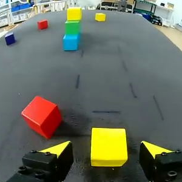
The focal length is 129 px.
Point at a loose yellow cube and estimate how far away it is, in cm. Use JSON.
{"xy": [109, 145], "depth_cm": 9.6}
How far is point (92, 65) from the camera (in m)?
0.225
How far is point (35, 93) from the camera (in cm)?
16.7
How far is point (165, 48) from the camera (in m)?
0.335
